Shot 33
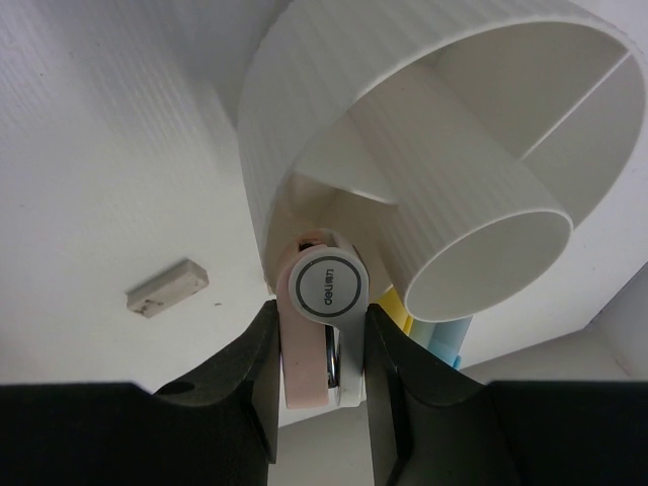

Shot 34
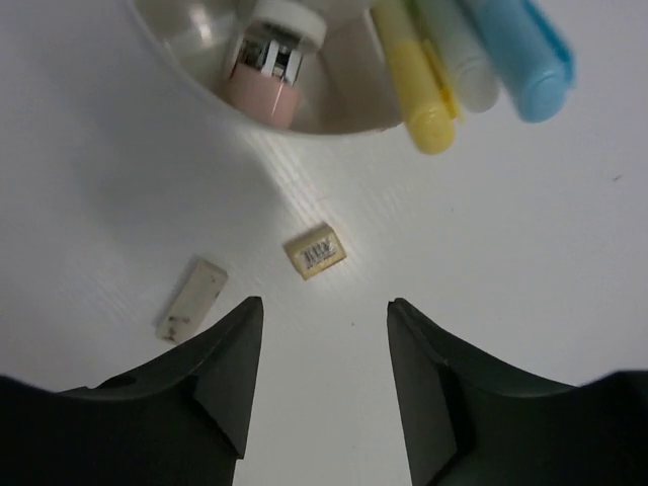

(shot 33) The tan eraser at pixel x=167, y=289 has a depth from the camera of 10 inches.
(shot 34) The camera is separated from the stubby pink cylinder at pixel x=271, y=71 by 6 inches.
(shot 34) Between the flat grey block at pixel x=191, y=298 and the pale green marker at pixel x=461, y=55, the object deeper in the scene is the flat grey block.
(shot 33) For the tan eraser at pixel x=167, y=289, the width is 1 inch.
